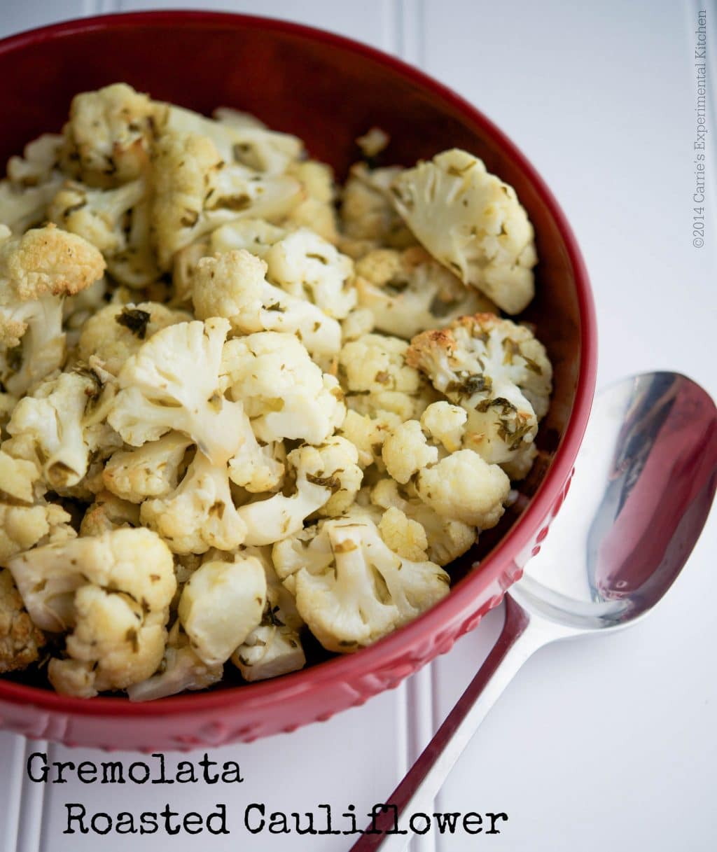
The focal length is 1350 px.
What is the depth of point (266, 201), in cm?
47.4
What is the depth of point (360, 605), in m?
0.405
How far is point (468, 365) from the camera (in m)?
0.441
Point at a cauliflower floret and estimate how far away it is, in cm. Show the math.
Location: (100, 605)
Endpoints: (86, 538), (117, 687)
Span in the image = sqrt((117 - 86)^2 + (687 - 538)^2) = 152 px
Actual span: about 4.4 cm
Distance = focal length * actual span / span in the image = 1350 * 4.4 / 152 = 39.1 cm
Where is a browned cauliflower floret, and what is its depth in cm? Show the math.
Location: (489, 380)
Endpoints: (449, 325), (531, 442)
Span in the image = sqrt((531 - 449)^2 + (442 - 325)^2) = 143 px
Actual span: about 4.6 cm
Distance = focal length * actual span / span in the image = 1350 * 4.6 / 143 = 43.4 cm
